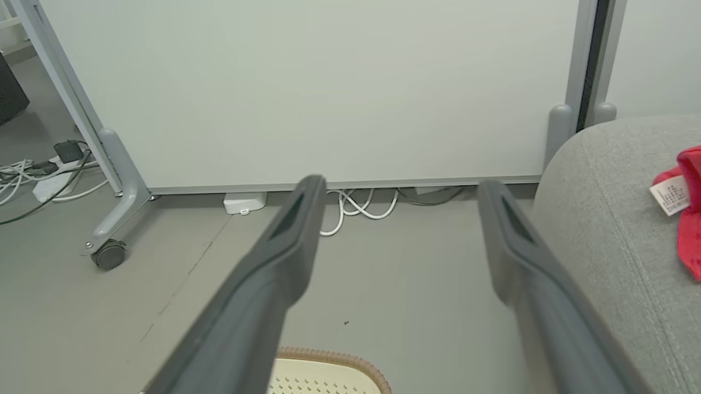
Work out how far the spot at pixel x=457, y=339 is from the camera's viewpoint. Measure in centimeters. Maybe 61.1 cm.
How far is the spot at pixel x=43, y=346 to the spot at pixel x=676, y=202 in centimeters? 97.6 cm or so.
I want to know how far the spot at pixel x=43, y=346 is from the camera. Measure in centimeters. It's 76.2 cm away.
